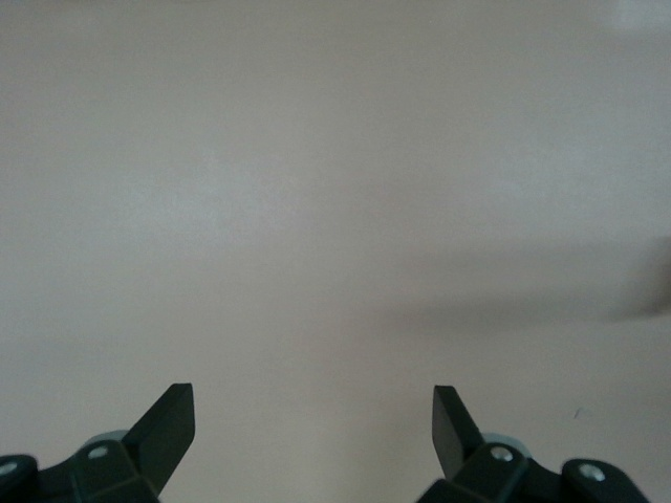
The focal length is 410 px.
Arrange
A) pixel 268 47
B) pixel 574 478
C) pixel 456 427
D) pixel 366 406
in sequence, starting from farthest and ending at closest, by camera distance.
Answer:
pixel 366 406 > pixel 268 47 > pixel 456 427 > pixel 574 478

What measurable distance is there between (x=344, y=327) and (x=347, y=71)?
0.38 m

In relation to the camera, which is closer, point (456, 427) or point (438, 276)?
point (456, 427)

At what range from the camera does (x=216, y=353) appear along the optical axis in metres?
0.63

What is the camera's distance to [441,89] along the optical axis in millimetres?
593

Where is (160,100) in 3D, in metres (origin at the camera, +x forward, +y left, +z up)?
(0.597, 0.263, 0.231)

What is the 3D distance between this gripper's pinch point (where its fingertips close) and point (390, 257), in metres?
0.46

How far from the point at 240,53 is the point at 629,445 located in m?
0.85

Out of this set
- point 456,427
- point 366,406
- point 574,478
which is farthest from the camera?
point 366,406

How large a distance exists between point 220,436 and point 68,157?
0.49 meters

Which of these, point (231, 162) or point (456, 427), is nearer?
point (456, 427)

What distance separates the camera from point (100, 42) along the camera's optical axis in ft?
1.94

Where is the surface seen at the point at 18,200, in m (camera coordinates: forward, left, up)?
(0.610, 0.485, 0.084)

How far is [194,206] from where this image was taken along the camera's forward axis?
0.61 meters

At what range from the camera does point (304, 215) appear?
1.997ft

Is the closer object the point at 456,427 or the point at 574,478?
the point at 574,478

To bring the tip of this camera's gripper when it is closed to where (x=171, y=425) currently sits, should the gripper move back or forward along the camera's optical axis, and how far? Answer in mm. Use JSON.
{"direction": "back", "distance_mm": 33}

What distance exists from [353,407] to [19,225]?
0.58 metres

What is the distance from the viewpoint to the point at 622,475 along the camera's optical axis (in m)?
0.09

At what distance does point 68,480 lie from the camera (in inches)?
4.01

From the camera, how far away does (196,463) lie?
642 mm

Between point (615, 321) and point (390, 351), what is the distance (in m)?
0.35

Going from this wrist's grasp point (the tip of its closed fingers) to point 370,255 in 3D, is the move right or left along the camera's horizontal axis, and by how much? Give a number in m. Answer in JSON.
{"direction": "right", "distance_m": 0.058}

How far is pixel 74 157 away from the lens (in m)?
0.60

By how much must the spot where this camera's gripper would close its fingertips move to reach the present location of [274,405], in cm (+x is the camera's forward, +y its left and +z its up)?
(46.9, 9.1, -17.1)

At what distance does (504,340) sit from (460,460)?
1.828 ft

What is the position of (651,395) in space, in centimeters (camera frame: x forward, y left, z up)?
(62.8, -48.8, -21.8)
